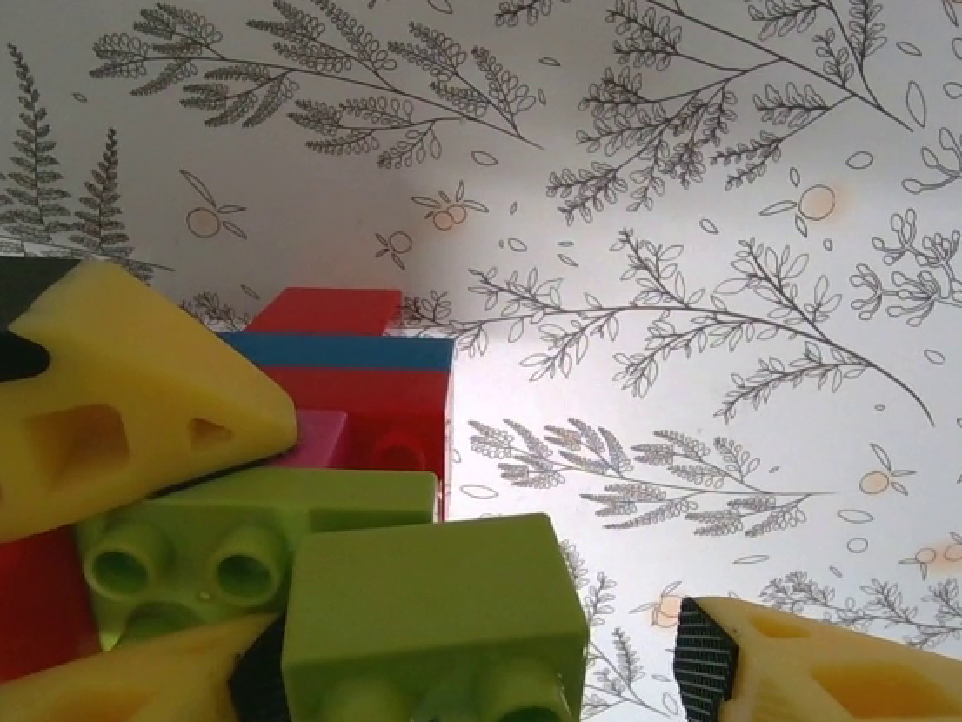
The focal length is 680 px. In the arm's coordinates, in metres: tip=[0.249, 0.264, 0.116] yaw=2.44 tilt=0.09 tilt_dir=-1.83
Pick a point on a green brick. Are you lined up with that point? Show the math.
Green brick: at (437, 639)
Spot straight below the gripper: (483, 632)
Gap right in the image ≈ -0.004 m
Gap up in the image ≈ 0.014 m
Image right, in the arm's axes = (cos(yaw), sin(yaw)) = (cos(2.44), sin(2.44)) = (-0.764, 0.645)
Image up, in the arm's axes = (-sin(yaw), cos(yaw)) = (-0.645, -0.764)
Move = gap right · image right + gap up · image up = -0.004 · (-0.764, 0.645) + 0.014 · (-0.645, -0.764) = (-0.006, -0.013) m
Target = tip + move = (0.249, 0.264) + (-0.006, -0.013) = (0.243, 0.251) m
Length of the move = √((-0.006)² + (-0.013)²) = 0.014 m
Lined up (within 0.02 m)? 0.014 < 0.02, so yes
